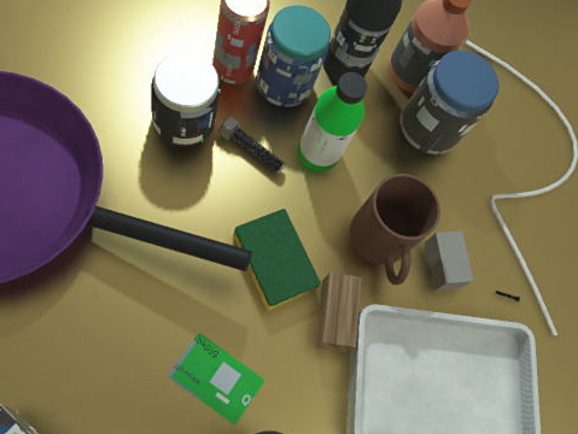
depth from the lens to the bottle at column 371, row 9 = 70 centimetres
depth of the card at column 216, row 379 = 68 centimetres
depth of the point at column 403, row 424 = 70 centimetres
